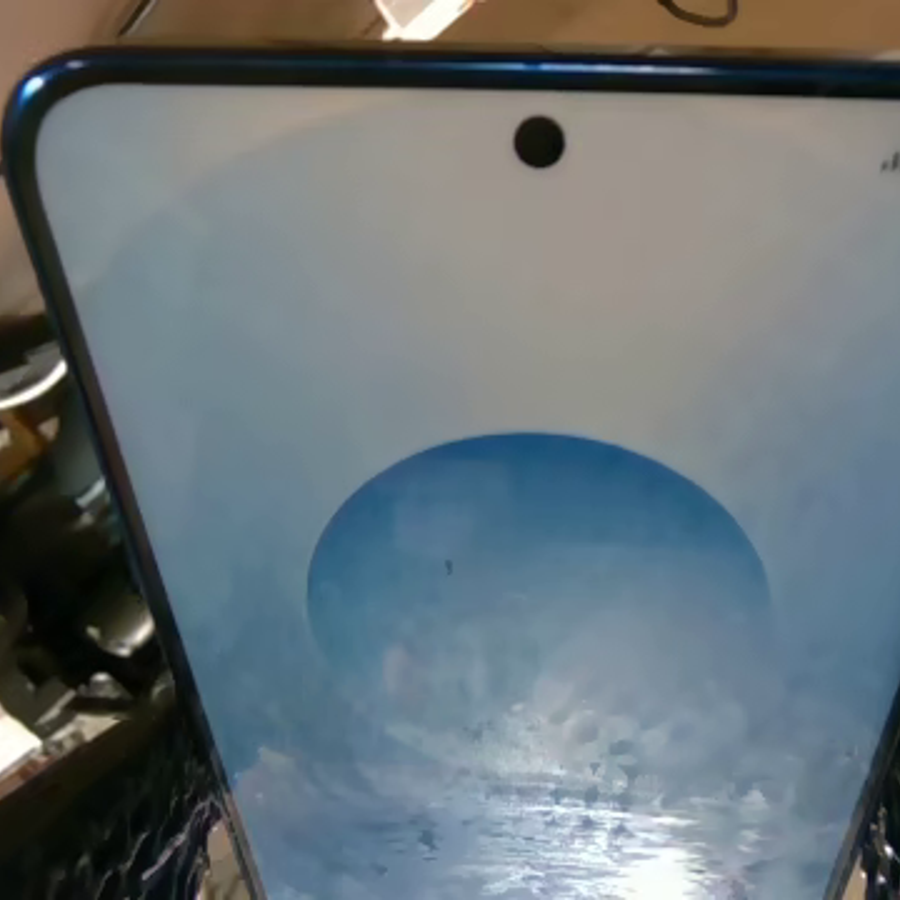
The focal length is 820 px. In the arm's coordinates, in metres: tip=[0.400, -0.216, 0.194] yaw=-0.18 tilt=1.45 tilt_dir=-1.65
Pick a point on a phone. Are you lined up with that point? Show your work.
Phone: pixel (543, 503)
Spot straight below the gripper: (541, 738)
Offset right in the image: about 0.021 m
Offset up in the image: about 0.013 m
Image right, in the arm's axes = (cos(yaw), sin(yaw)) = (cos(-0.18), sin(-0.18)) = (0.984, -0.179)
Image up, in the arm's axes = (-sin(yaw), cos(yaw)) = (0.179, 0.984)
Move = offset right * image right + offset up * image up = 0.021 * (0.984, -0.179) + 0.013 * (0.179, 0.984) = (0.023, 0.009) m
Goal = tip + move = (0.400, -0.216) + (0.023, 0.009) = (0.423, -0.207) m
Length of the move = sqrt(0.023^2 + 0.009^2) = 0.025 m
Lined up (within 0.02 m)? 0.025 >= 0.02, so no
